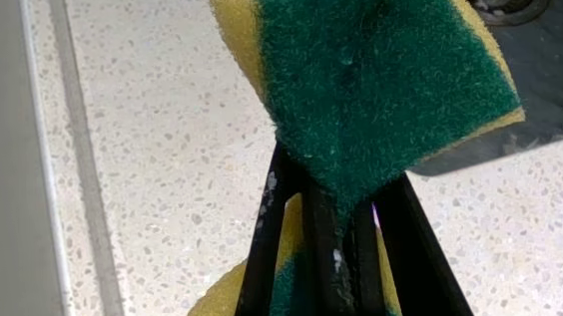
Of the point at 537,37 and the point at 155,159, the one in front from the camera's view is the point at 155,159.
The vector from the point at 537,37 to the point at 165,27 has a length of 16.9 in.
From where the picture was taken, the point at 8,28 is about 12.3 in away.
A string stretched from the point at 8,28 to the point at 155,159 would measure 3.8 in.
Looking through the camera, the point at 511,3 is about 26.9 in away.
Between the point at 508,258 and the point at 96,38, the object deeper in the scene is the point at 96,38.
